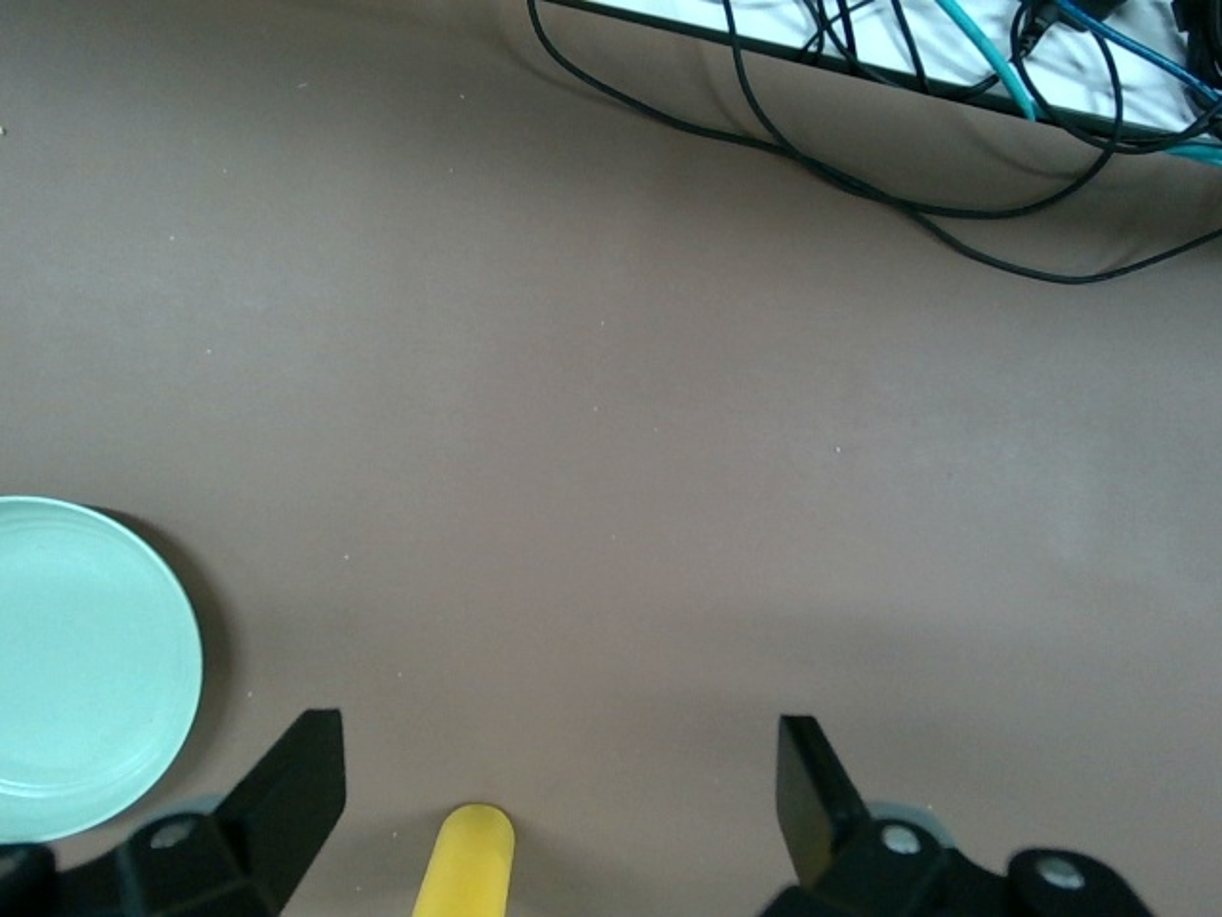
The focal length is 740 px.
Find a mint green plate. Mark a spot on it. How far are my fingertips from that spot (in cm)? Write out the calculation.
Where the fingertips would meet: pixel (567, 730), depth: about 16.4 cm
Mint green plate: pixel (100, 635), depth: about 44.0 cm
Ahead = object depth - fingertip depth = 44.0 - 16.4 = 27.6 cm
Right of the fingertips: about -29.9 cm
Down from the fingertips: about 4.5 cm
Distance = sqrt(ahead^2 + right^2 + down^2) = sqrt(27.6^2 + (-29.9)^2 + 4.5^2) = 40.9 cm
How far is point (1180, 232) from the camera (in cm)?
49.9
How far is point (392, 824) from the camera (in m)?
0.46
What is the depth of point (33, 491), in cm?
44.3
